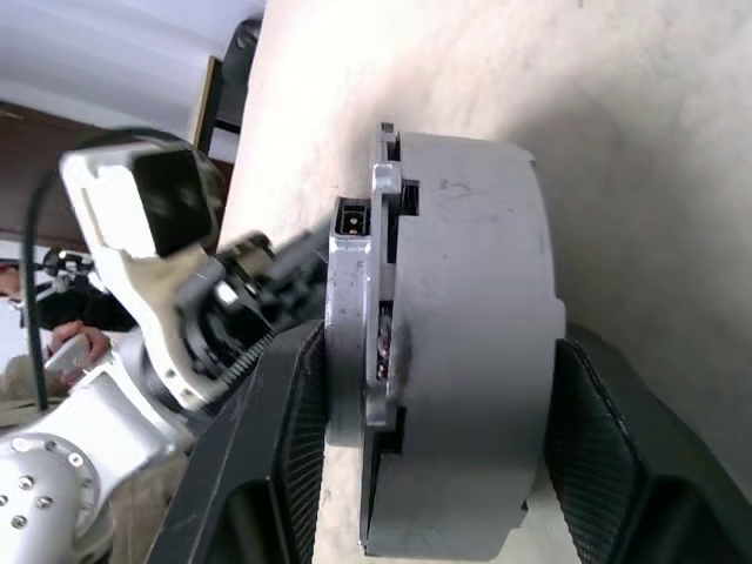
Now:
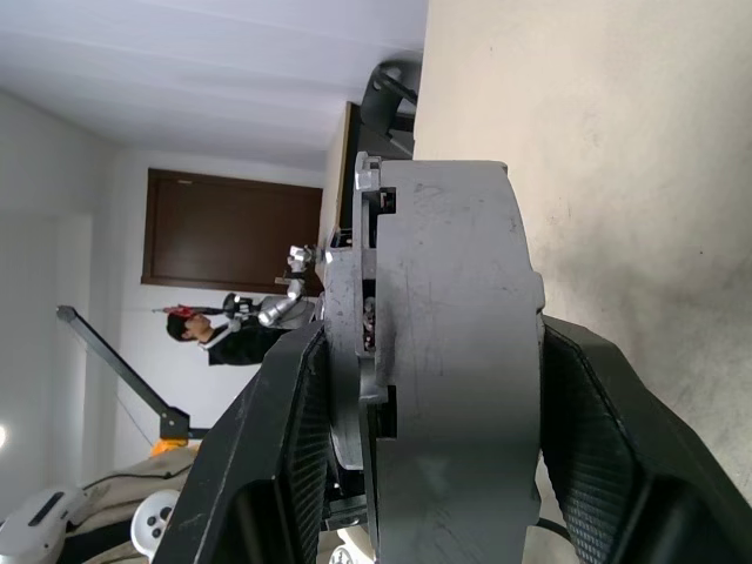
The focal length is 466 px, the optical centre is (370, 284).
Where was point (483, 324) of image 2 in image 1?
moved
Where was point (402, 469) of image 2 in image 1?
on the gripper
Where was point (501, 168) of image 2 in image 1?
on the gripper
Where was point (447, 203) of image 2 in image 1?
moved
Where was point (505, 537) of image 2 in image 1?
on the gripper
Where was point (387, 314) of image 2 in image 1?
moved
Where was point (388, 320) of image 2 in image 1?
moved
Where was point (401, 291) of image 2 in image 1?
moved
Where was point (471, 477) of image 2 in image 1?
on the gripper
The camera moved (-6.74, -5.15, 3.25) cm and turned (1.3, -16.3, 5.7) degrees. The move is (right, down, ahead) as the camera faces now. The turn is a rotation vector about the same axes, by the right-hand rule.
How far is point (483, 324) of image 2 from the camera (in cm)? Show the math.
Match in image 1: it moved, so can't triangulate
Depth by eye ≈ 7.7 cm
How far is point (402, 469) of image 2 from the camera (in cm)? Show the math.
Match in image 1: it moves with the camera, so can't triangulate
Depth by eye ≈ 7.6 cm
